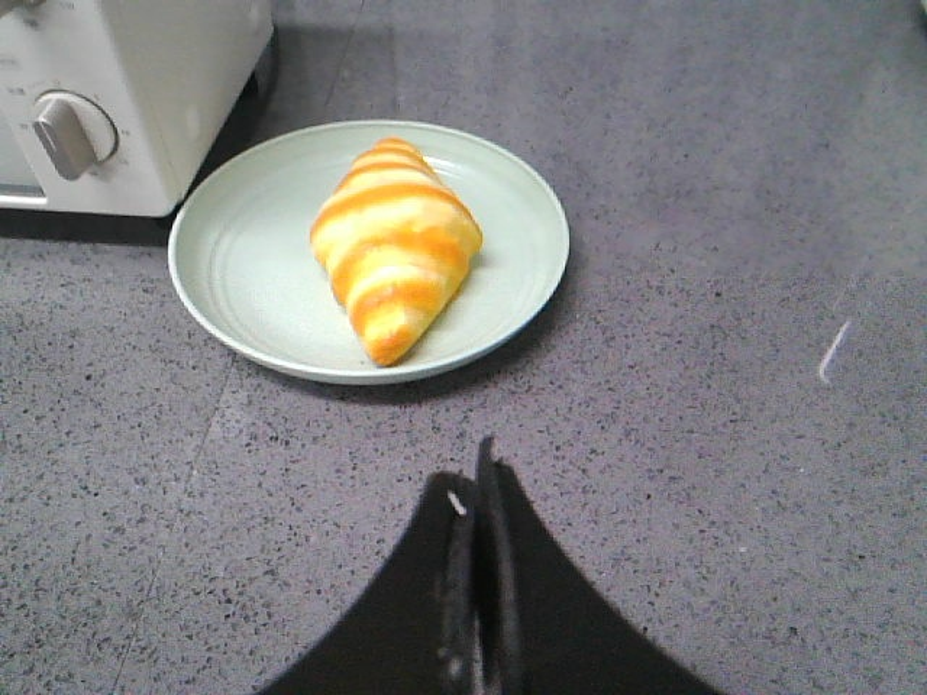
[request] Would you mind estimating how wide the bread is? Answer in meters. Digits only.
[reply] 0.075
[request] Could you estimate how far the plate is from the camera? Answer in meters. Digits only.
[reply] 0.362
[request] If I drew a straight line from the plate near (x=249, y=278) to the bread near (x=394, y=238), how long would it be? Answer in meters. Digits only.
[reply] 0.086
